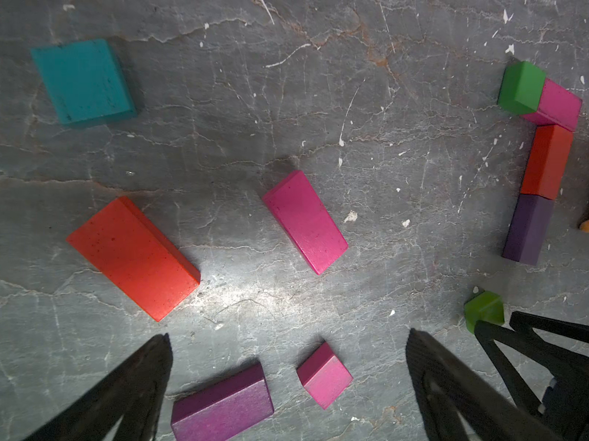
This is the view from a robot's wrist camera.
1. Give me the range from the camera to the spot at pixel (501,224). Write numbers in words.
nine inches
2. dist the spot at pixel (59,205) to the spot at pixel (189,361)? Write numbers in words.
four inches
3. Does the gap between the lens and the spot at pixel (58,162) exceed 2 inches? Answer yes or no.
yes
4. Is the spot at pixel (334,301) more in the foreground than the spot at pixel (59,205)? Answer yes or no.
no
